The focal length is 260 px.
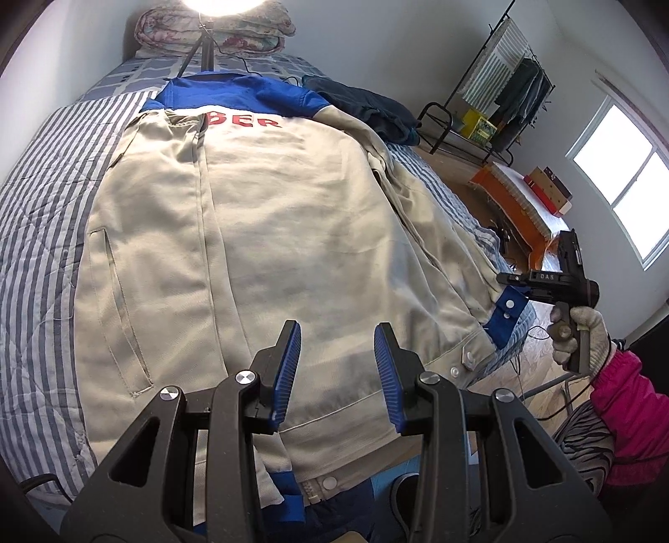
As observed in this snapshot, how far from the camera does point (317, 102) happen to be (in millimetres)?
439

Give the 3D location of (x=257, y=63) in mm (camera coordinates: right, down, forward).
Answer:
(-331, -849, 809)

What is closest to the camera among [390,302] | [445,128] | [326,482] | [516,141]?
[326,482]

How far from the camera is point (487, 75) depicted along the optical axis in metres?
1.478

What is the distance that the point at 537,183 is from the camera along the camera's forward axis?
160.6cm

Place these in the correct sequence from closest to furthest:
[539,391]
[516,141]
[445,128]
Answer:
[539,391] < [445,128] < [516,141]

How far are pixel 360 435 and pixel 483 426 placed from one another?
0.138m

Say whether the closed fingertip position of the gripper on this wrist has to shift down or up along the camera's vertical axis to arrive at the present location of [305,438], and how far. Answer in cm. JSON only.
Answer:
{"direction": "down", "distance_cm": 9.0}

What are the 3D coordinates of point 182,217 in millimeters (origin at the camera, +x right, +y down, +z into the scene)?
(-149, -45, 217)

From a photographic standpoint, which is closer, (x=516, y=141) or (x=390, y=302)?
(x=390, y=302)

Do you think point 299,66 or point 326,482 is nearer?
point 326,482

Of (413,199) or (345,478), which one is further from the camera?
(413,199)

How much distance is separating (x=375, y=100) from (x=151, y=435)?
29.42 inches

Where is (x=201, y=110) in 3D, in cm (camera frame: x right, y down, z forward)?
(-24.3, -27.7, 35.8)

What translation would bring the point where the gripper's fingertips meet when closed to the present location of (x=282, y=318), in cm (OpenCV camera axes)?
(-4.5, 1.1, 7.9)

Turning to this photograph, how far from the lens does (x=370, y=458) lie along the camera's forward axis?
0.161m

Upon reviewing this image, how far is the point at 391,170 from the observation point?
0.420 m

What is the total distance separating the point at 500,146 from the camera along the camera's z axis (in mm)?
2145

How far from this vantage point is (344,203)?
0.330m

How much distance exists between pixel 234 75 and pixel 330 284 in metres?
0.574

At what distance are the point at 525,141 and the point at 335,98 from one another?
3.249 metres

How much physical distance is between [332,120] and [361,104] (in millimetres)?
173

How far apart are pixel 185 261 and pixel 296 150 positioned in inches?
10.45

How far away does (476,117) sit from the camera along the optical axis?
72.98 inches

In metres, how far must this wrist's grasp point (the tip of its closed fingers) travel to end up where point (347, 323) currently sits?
0.106

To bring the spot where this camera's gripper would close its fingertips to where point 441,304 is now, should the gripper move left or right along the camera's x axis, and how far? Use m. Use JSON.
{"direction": "right", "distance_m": 0.131}

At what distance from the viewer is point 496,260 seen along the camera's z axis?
409mm
